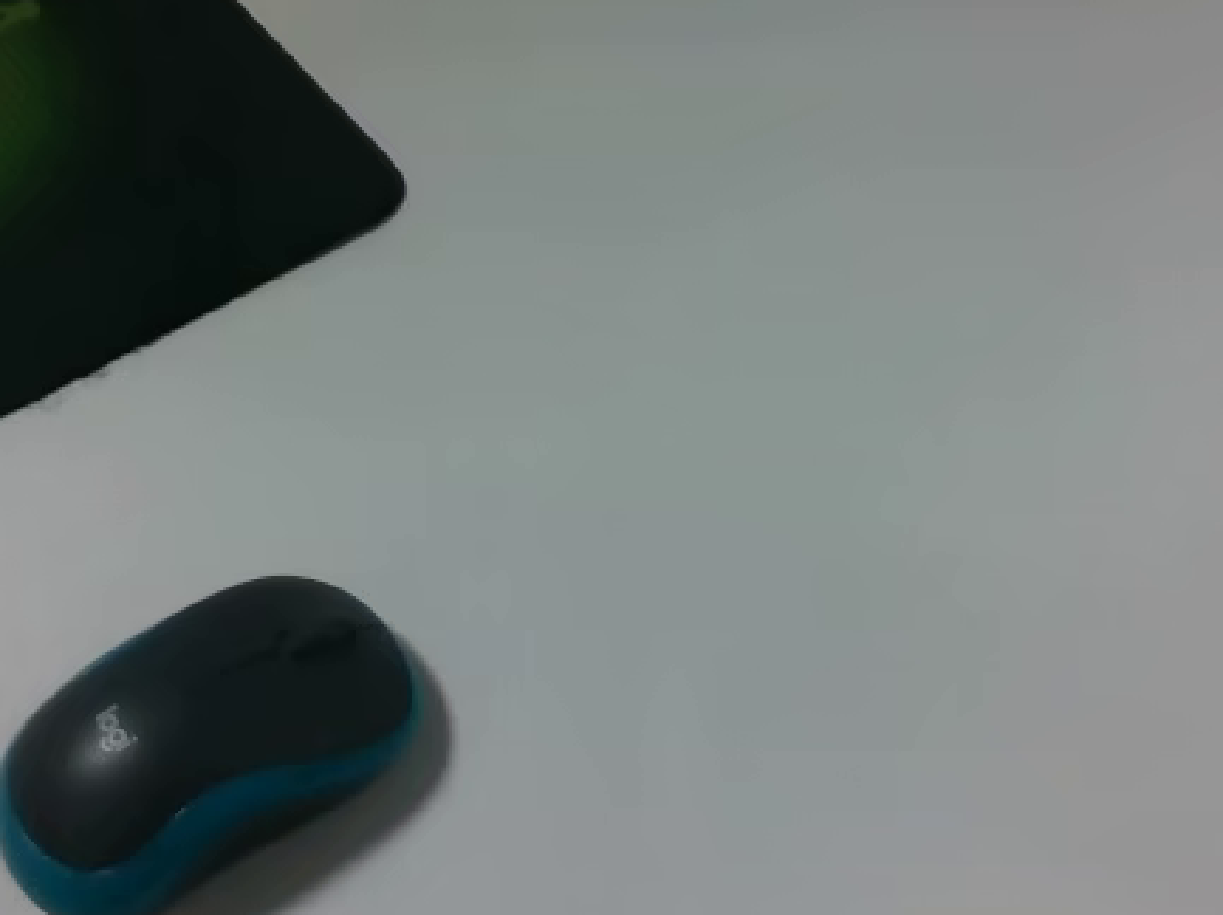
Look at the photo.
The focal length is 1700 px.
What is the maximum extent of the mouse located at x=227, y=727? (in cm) Estimated 9.6 cm.
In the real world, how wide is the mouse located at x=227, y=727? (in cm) Best guess: 5.5 cm.
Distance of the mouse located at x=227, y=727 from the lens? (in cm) That's 37.3 cm.
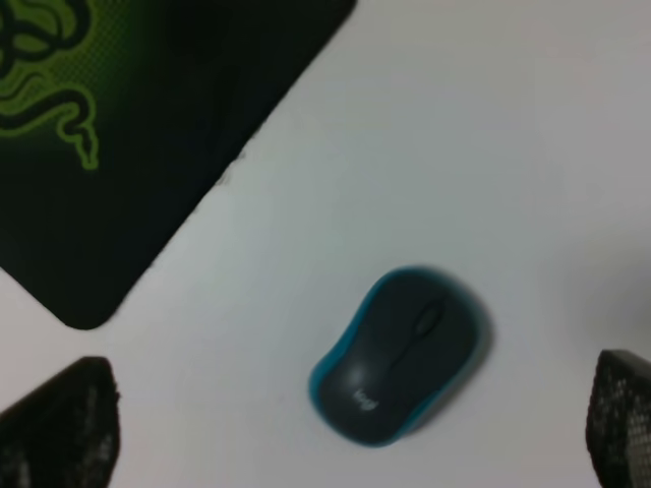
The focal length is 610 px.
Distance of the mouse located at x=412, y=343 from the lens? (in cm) That's 29.0 cm.
